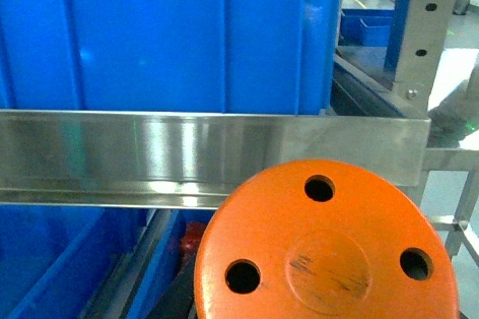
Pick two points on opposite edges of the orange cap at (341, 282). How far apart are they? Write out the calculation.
True size ≈ 4.4 cm
Endpoints: (195, 282), (455, 282)
Apparent size = 455 - 195 = 260 px
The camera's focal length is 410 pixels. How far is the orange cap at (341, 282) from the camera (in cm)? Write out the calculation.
Distance = focal length · true size / apparent size = 410 · 4.4 / 260 = 6.9 cm
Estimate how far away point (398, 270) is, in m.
0.07
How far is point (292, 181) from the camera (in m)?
0.07
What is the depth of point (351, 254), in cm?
6.8
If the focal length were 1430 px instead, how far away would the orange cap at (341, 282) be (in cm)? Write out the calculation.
Distance = focal length · true size / apparent size = 1430 · 4.4 / 260 = 24.2 cm
